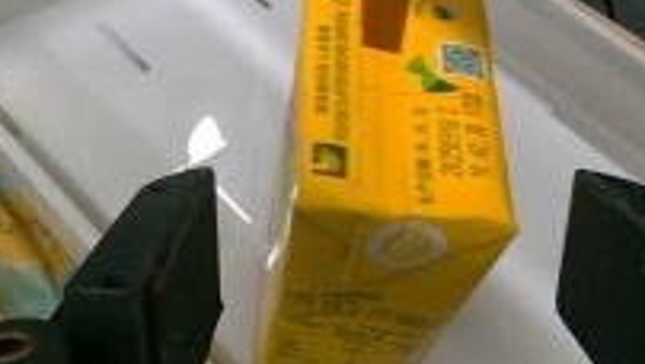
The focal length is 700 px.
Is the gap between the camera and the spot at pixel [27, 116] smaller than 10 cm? nope
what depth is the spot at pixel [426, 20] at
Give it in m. approximately 0.146 m
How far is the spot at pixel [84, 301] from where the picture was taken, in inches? approximately 2.8 in
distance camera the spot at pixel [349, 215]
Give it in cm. approximately 11.8 cm
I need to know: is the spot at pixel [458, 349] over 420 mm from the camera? nope
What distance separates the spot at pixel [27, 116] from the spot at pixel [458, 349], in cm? approximately 17.4 cm
